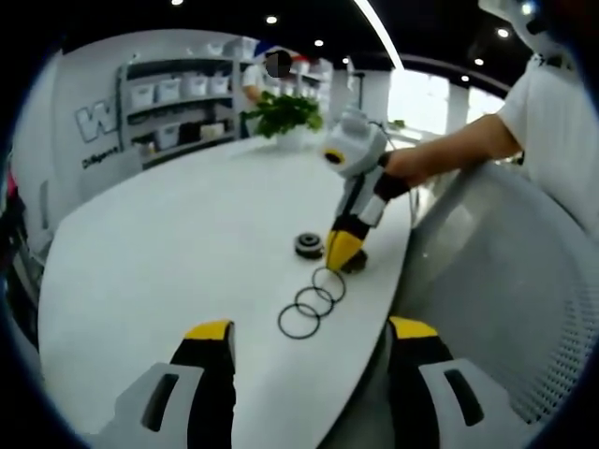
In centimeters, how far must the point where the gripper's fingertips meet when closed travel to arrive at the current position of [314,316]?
9.4

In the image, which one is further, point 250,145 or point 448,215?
point 250,145

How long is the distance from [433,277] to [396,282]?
0.198 feet

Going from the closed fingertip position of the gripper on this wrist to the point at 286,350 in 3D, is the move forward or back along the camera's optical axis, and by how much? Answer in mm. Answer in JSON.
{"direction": "forward", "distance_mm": 52}

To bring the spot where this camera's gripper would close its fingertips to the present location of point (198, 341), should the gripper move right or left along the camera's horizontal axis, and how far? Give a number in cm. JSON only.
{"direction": "left", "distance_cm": 5.6}

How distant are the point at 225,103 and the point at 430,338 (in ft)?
10.370

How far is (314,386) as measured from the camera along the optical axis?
136 millimetres

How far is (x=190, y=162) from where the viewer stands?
81.7 centimetres

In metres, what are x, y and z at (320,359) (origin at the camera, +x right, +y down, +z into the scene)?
(0.014, 0.122, 0.160)

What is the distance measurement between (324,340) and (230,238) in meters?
0.220

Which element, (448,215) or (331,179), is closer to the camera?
(448,215)

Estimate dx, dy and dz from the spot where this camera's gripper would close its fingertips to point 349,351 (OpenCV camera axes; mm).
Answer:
(39, 60, 51)

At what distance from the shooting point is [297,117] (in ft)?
2.549

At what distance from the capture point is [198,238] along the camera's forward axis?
0.313 metres

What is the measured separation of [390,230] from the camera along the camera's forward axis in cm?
34.3

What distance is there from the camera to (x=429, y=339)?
0.073 m

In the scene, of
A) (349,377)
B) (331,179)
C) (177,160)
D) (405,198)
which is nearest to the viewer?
(349,377)

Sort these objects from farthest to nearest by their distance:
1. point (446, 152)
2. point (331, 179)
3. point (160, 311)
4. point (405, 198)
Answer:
1. point (331, 179)
2. point (405, 198)
3. point (446, 152)
4. point (160, 311)

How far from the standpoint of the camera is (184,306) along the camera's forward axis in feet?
0.648

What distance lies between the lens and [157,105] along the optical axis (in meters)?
1.247

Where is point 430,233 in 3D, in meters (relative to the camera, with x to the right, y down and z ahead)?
(0.216, 0.005, 0.300)

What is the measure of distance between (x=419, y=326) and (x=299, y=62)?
3951mm

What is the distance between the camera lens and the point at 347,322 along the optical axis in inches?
7.70

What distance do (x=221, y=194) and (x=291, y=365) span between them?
0.435 m

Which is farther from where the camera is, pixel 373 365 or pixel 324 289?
pixel 324 289

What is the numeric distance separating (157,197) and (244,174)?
0.958 feet

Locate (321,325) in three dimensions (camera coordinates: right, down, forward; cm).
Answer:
(1.6, 10.1, 19.2)
